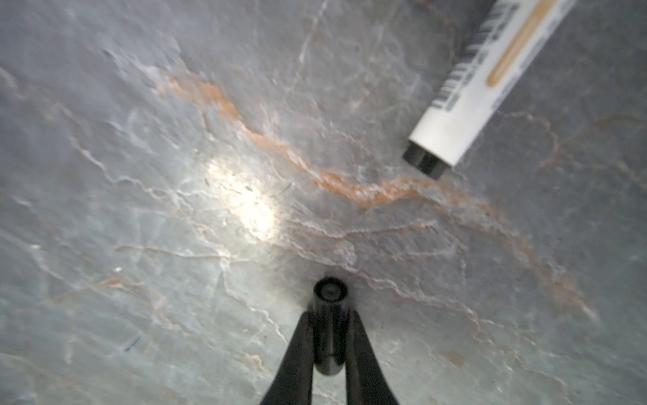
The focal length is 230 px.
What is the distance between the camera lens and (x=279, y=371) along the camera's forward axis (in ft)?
0.21

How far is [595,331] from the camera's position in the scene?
0.298 ft

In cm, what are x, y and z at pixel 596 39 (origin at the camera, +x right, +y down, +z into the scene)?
(7.1, -3.8, 6.0)

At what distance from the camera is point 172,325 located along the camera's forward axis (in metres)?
0.10

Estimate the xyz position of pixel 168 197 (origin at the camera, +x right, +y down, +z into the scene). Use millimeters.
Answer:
(-57, 1, 82)

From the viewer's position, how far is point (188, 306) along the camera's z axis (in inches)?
3.87

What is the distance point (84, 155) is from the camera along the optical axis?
0.257ft

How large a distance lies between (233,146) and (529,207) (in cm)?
10.0

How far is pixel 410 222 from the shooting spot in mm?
80

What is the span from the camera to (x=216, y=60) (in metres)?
0.07

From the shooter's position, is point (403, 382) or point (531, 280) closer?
point (531, 280)

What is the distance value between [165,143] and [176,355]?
96 millimetres

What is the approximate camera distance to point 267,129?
0.235 ft

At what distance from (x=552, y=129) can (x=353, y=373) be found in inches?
3.47

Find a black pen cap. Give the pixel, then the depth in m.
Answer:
(329,326), 0.081 m

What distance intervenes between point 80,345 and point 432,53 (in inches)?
7.45

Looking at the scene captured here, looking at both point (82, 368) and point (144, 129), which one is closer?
point (144, 129)
